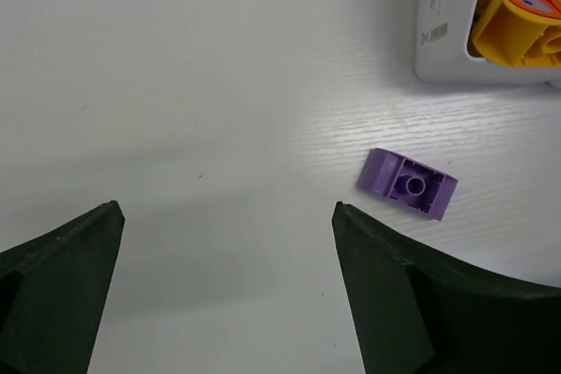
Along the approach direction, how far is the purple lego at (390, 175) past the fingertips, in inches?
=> 3.4
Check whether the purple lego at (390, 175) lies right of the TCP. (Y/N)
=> Y
